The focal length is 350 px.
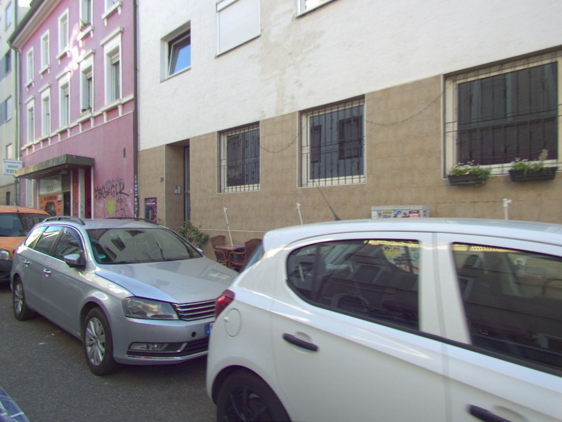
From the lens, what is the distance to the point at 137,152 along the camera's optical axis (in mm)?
10579

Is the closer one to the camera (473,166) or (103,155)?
(473,166)

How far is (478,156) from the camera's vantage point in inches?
195

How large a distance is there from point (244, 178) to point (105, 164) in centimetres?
582

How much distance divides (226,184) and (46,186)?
12659 mm

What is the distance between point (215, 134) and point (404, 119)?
14.9 ft

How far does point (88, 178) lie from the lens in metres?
13.8

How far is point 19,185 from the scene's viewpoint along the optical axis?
19.3 metres

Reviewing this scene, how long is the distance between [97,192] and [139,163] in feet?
10.1

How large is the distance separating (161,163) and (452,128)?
24.7 feet

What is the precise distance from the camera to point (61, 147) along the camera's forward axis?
14.8 meters

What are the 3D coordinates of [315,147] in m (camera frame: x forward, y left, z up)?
(6.95, -0.68, 1.22)

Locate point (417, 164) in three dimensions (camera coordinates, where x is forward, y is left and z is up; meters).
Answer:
(5.40, -2.06, 0.69)

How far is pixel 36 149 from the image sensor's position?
17440 mm

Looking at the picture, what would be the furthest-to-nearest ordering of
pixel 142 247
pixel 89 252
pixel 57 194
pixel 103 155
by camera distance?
pixel 57 194 → pixel 103 155 → pixel 142 247 → pixel 89 252

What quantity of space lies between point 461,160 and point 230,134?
5.03 m

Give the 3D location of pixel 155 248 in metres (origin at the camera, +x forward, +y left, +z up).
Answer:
(5.29, 1.93, -0.56)

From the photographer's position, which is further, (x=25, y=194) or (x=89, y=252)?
(x=25, y=194)

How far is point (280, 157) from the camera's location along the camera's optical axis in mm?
7070

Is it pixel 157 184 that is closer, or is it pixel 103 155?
pixel 157 184

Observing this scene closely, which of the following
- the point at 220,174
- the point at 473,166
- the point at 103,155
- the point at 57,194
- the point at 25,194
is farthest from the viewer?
the point at 25,194

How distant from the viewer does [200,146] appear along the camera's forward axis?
28.6 feet

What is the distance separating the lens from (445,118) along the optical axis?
202 inches
